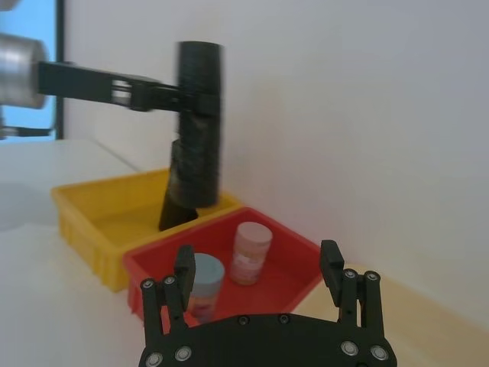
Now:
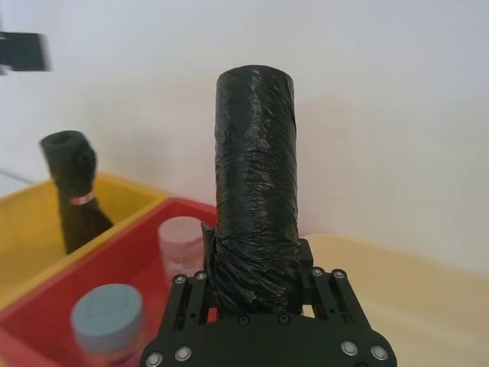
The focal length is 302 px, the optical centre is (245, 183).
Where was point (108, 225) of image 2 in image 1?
[196, 216]
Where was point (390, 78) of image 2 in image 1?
[446, 155]
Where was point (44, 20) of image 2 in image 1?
hidden
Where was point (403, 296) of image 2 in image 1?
[424, 338]
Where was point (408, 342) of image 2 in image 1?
out of view
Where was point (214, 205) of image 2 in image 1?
[278, 221]
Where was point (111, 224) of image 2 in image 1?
[198, 216]
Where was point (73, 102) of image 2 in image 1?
hidden
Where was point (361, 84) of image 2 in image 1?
[421, 154]
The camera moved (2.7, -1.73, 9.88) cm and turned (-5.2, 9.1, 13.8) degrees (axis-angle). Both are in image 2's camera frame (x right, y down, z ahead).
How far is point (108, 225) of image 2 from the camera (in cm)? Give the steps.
Match in image 1: (196, 216)
Lens distortion: small
Corrected for the turn = (196, 216) rotated by (5.2, -9.1, -13.8) degrees = (152, 206)
Shift in x = 152 - 108 = 44 px
Pixels from centre = 152 - 245 = -93 px
Depth = (focal length × move right - pixels from centre × move ahead) / shift = (302 × 2.7 - (-93) × 9.88) / 44 = (815.4 - (-918.84)) / 44 = 1734.24 / 44 = 39.4 cm
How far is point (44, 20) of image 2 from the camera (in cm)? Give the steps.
Match in image 1: hidden, so can't triangulate
Depth by eye ≈ 40.6 cm
